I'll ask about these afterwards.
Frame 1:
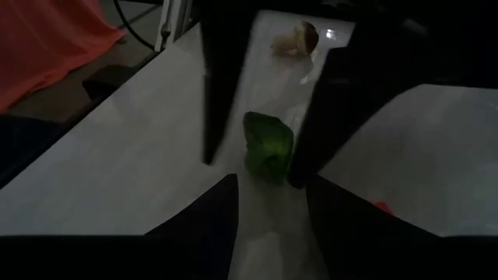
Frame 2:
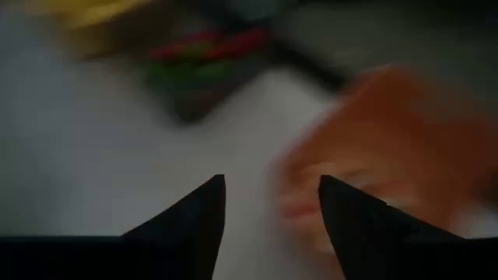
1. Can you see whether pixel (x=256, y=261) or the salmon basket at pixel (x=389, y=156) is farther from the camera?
salmon basket at pixel (x=389, y=156)
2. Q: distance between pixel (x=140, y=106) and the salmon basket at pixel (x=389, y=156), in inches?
12.1
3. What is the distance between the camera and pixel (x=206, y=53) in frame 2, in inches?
13.5
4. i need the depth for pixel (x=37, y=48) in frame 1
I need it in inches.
64.4
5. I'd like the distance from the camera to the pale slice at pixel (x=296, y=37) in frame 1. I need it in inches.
8.1
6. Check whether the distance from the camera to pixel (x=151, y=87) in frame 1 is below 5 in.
no
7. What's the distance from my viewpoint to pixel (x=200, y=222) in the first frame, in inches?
2.5
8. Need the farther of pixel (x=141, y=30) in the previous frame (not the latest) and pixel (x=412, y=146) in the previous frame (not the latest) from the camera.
pixel (x=141, y=30) in the previous frame (not the latest)
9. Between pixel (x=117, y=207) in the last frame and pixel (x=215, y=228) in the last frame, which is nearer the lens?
pixel (x=215, y=228) in the last frame
